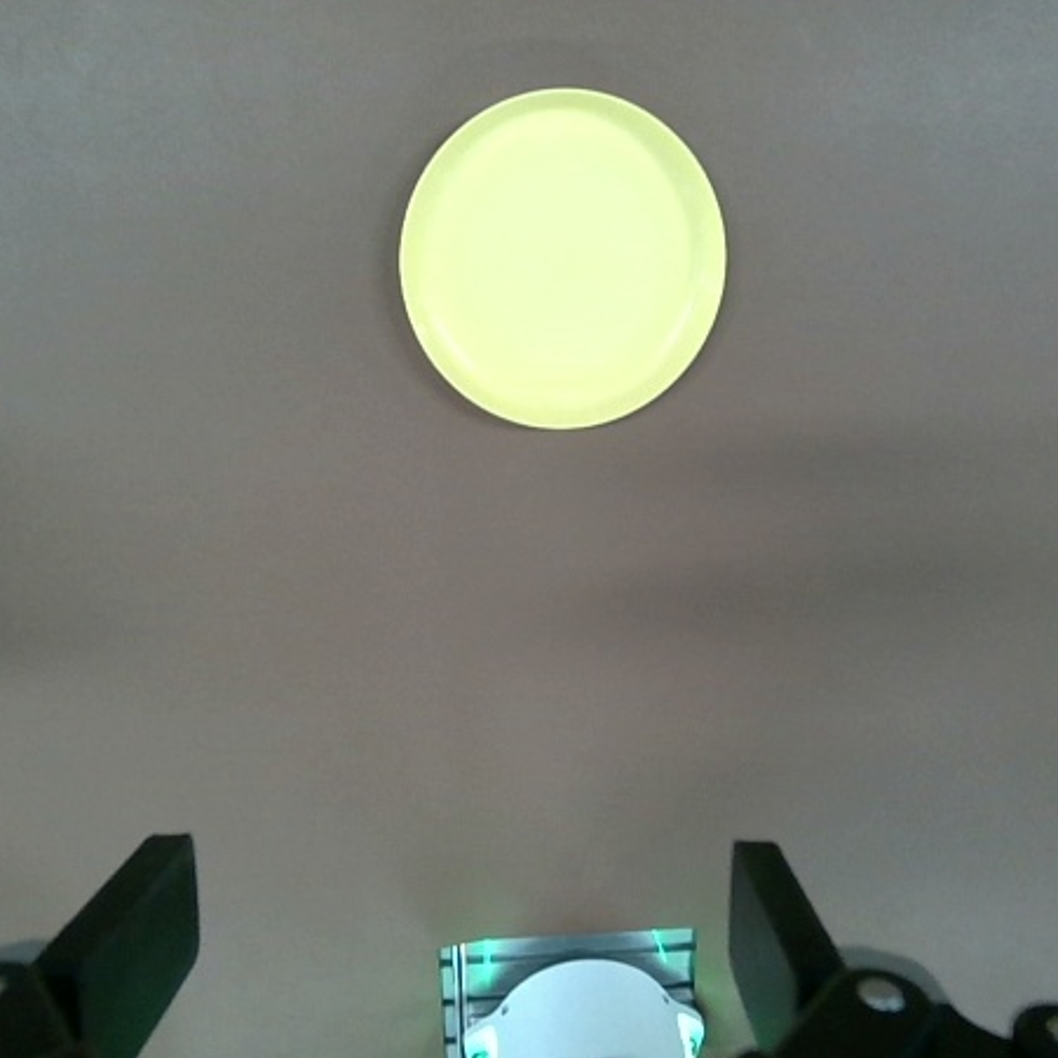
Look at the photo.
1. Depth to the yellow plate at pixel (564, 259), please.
approx. 20.5 inches
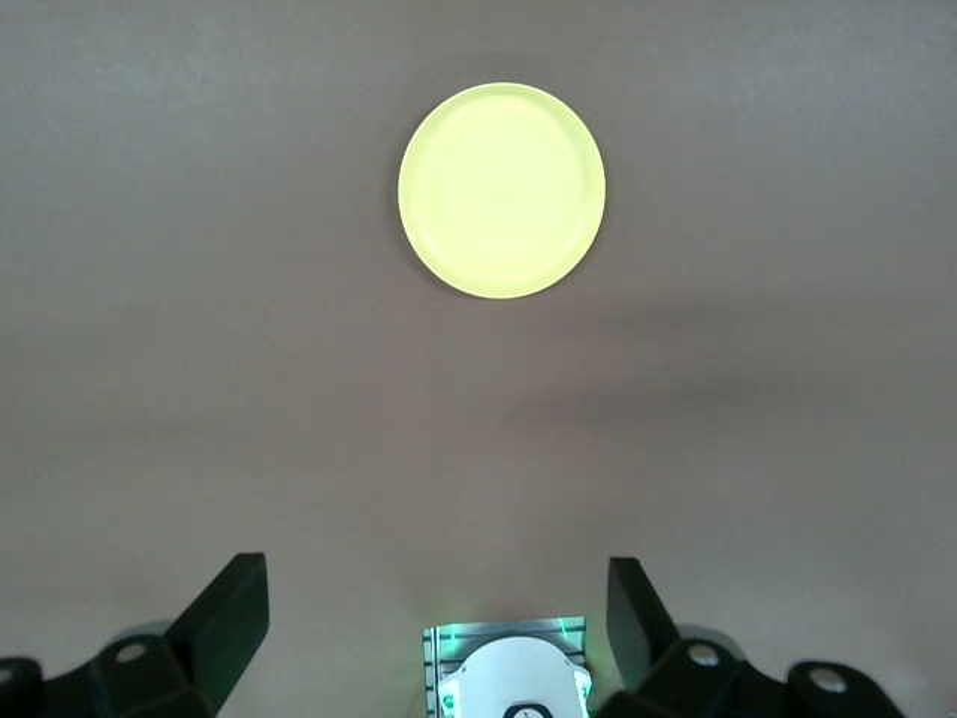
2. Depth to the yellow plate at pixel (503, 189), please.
approx. 20.6 inches
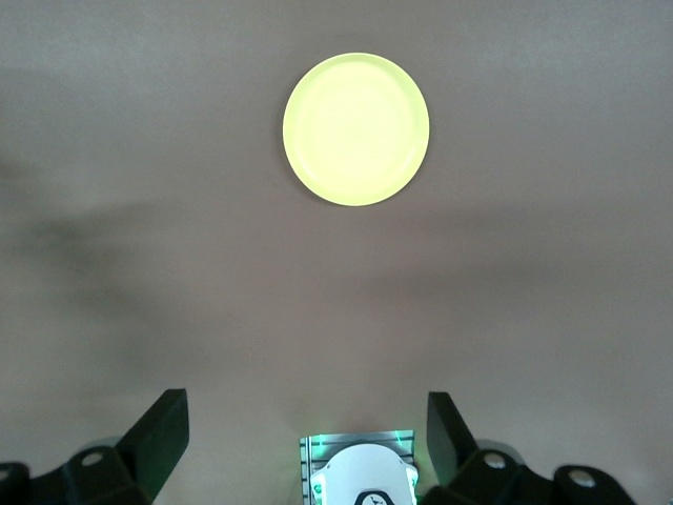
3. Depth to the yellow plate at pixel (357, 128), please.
approx. 20.5 inches
